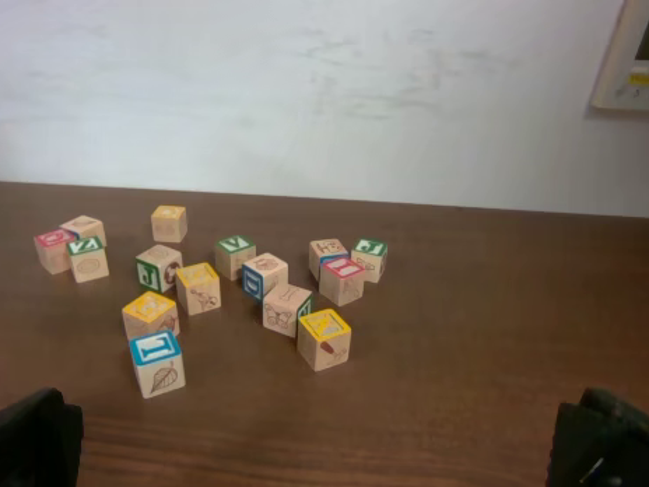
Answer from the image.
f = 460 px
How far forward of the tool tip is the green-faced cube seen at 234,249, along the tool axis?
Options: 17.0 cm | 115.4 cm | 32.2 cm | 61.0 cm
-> 32.2 cm
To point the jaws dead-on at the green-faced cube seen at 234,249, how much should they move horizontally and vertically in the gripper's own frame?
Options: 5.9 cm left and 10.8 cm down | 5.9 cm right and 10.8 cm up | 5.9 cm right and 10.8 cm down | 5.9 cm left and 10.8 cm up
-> 5.9 cm left and 10.8 cm down
